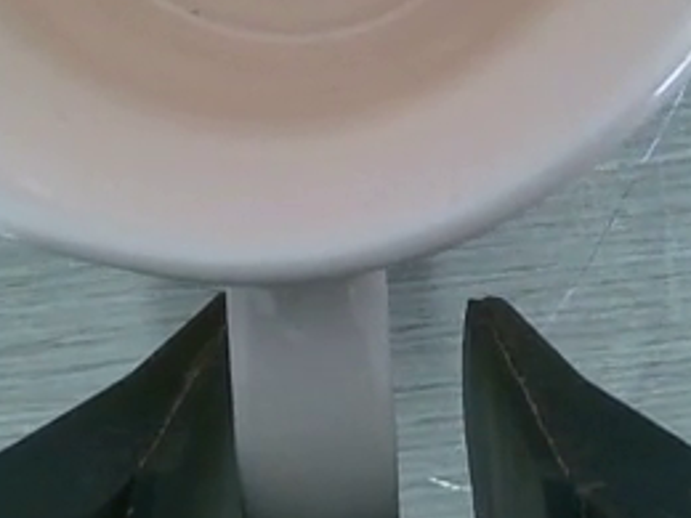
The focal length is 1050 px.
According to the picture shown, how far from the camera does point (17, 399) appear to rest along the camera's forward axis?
18.8 cm

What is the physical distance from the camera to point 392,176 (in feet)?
0.263

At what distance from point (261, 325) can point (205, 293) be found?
3.31 inches

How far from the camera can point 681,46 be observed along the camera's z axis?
0.238 feet

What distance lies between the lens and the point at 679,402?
187 millimetres

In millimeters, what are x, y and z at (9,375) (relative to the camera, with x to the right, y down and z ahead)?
(-59, 20, 186)

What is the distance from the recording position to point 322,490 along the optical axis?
10.0 cm

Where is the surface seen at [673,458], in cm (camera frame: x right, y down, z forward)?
(2.7, 1.6, 8.7)

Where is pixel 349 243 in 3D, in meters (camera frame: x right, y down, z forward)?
(0.000, -0.001, 0.078)

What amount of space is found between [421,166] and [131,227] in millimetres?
22

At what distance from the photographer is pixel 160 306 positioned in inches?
7.18

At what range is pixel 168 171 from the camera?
8.2cm

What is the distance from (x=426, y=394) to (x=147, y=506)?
109 mm

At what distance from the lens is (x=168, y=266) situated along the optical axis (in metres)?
0.078

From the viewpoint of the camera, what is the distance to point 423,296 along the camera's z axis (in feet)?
0.595
